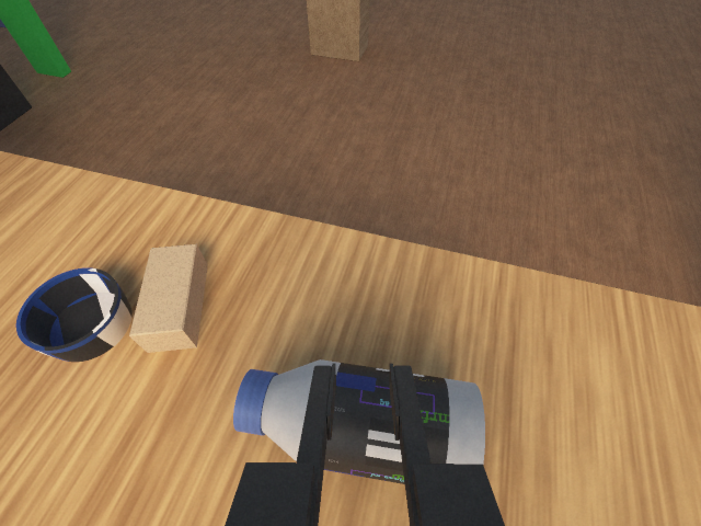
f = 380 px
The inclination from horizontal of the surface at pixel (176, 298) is 0°.
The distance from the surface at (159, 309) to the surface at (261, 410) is 9.3 centimetres.
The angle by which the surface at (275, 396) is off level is 28°.
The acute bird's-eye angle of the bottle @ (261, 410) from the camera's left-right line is 9°.
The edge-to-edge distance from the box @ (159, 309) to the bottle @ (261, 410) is 5.0 centimetres.
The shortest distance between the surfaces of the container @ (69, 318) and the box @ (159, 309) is 1.2 centimetres.
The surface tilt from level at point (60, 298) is 82°.
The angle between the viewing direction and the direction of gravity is 36°.
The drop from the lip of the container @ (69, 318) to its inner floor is 2.2 centimetres.
